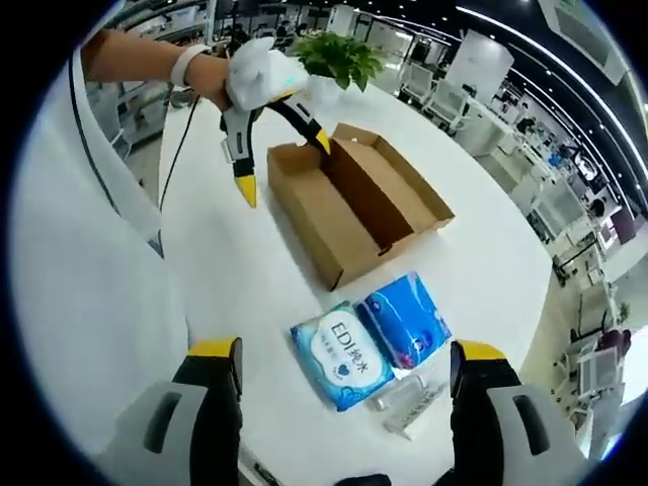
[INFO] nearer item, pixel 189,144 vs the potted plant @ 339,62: pixel 189,144
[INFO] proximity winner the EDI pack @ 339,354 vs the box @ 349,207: the EDI pack
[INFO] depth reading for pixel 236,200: 408 millimeters
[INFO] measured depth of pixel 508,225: 608 millimeters
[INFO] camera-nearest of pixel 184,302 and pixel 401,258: pixel 184,302
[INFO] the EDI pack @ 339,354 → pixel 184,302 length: 268 millimeters
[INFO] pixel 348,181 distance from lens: 433 millimeters
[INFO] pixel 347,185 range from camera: 439 millimeters
